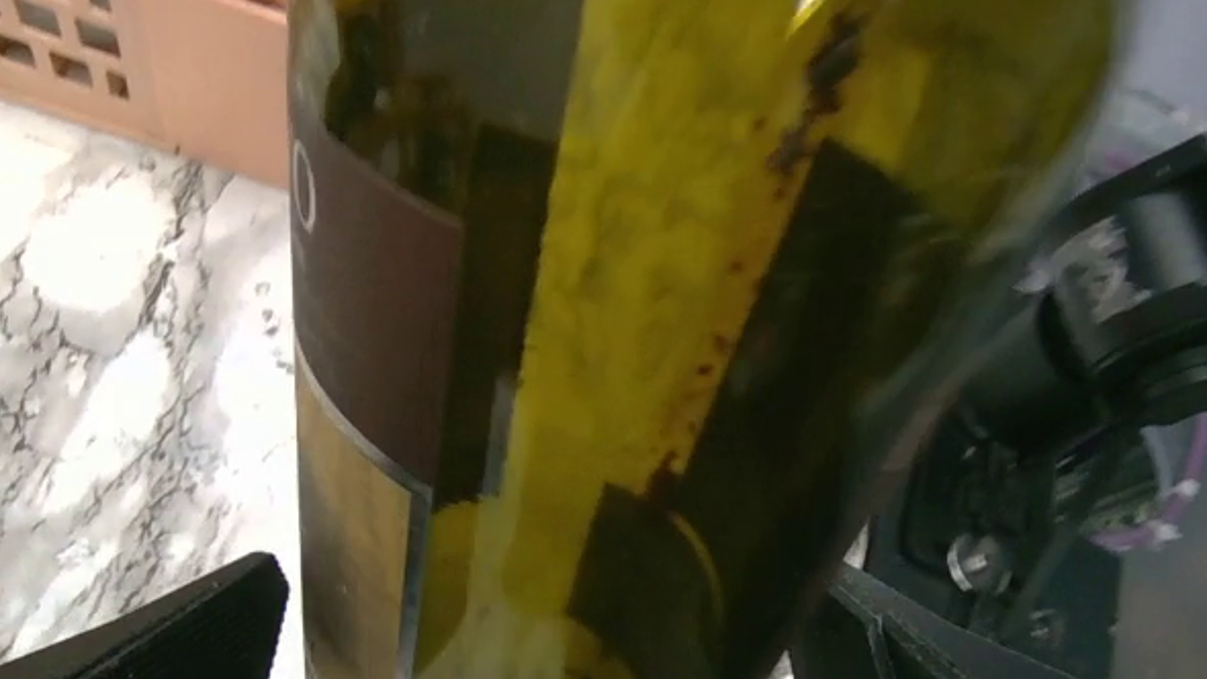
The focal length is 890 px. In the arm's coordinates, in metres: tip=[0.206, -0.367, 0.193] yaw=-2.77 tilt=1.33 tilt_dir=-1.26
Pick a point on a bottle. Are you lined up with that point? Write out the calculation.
Bottle: at (682, 183)
Where the gripper would land if lowered straight down: (529, 572)
Error right in the picture ≈ -0.011 m (as if seen from straight overhead; perspective puts the point's pixel right of the landing spot)
Error up in the picture ≈ -0.002 m
Picture right, in the arm's axes = (cos(yaw), sin(yaw)) = (cos(-2.77), sin(-2.77)) = (-0.932, -0.363)
Picture up, in the arm's axes = (-sin(yaw), cos(yaw)) = (0.363, -0.932)
Move = error right × picture right + error up × picture up = -0.011 × (-0.932, -0.363) + (-0.002) × (0.363, -0.932) = (0.010, 0.006) m
Target = tip + move = (0.206, -0.367) + (0.010, 0.006) = (0.216, -0.361) m
Distance to move = √(0.010² + 0.006²) = 0.012 m
Lined up (within 0.02 m)? 0.012 < 0.02, so yes
